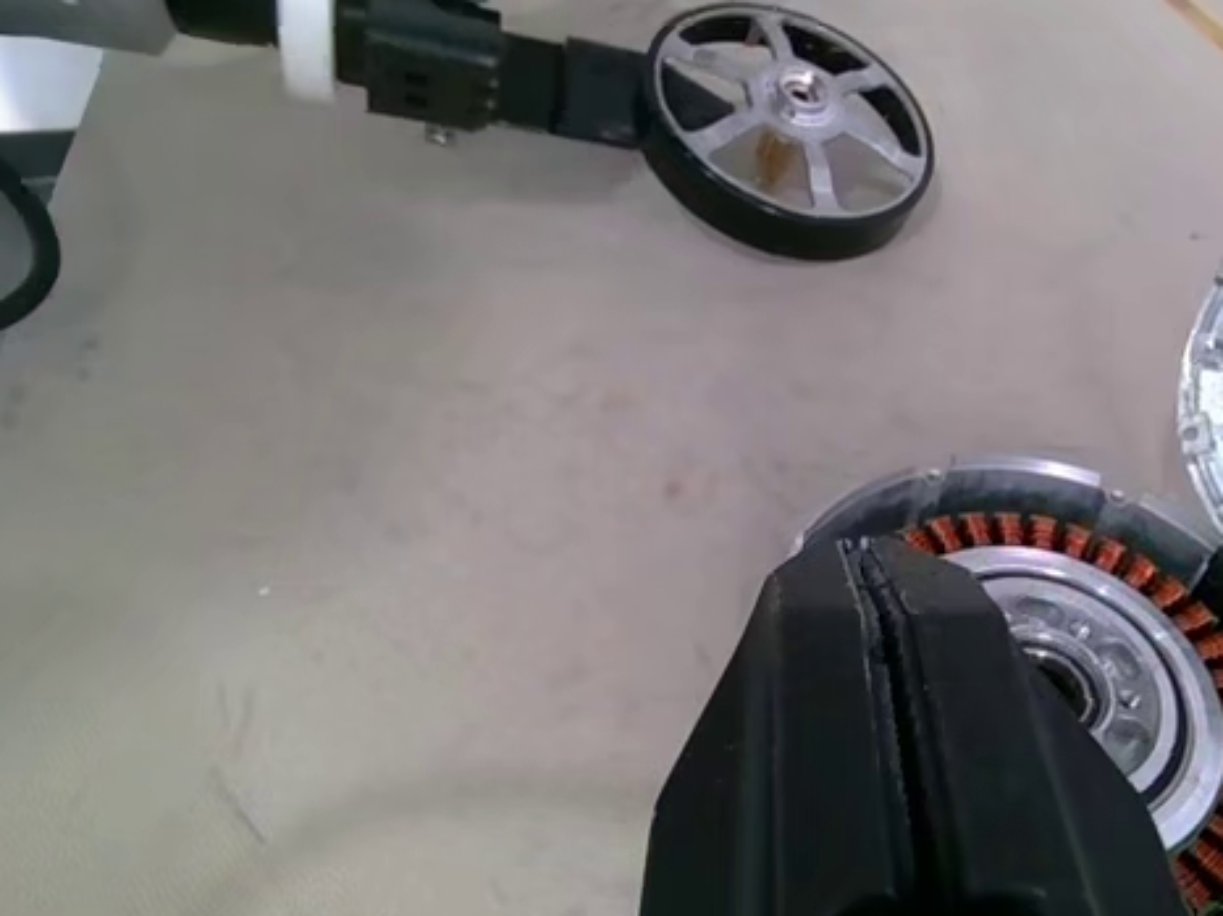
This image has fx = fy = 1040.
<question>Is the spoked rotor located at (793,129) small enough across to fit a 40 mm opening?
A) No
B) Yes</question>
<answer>A</answer>
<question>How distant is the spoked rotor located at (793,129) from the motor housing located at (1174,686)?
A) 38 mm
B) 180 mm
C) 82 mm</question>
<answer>B</answer>
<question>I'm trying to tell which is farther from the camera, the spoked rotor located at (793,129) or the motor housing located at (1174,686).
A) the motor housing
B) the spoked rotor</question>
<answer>B</answer>
